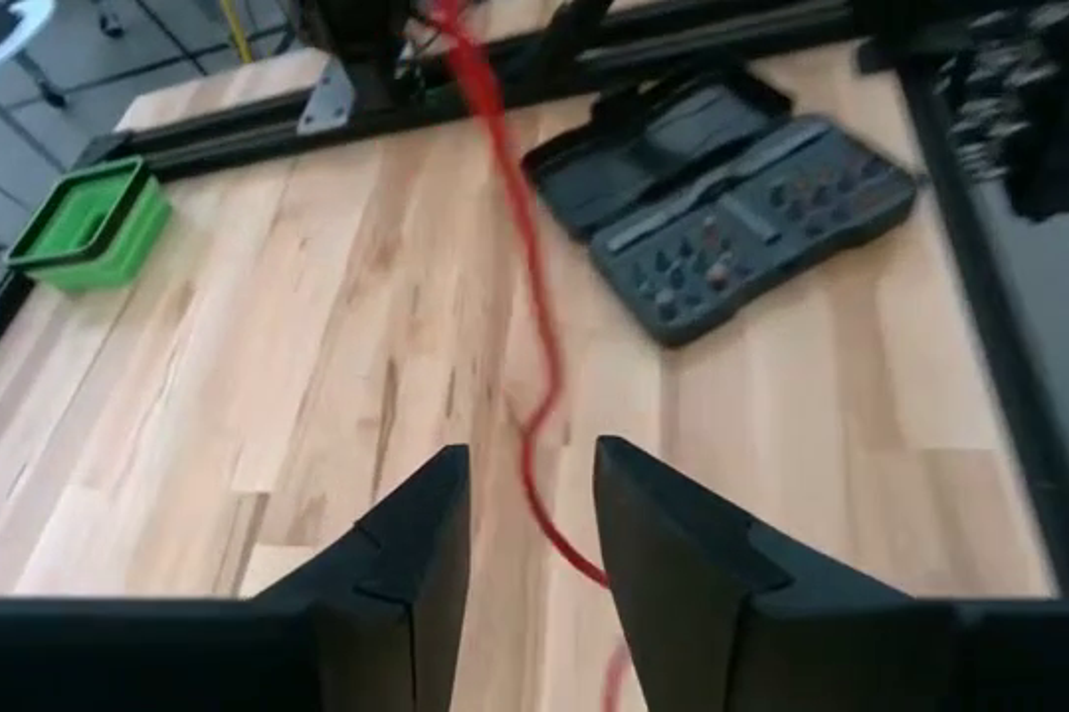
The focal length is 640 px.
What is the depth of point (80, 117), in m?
2.952
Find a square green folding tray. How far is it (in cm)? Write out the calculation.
Position in the image: (109, 246)
Edge pixels: (56, 286), (141, 162)
Apparent span = sqrt((141 - 56)**2 + (286 - 162)**2) = 150 px
True span ~ 13.4 cm
Depth = focal length * true span / apparent span = 640 * 13.4 / 150 = 57.2 cm
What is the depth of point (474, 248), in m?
0.439
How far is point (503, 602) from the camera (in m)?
0.300
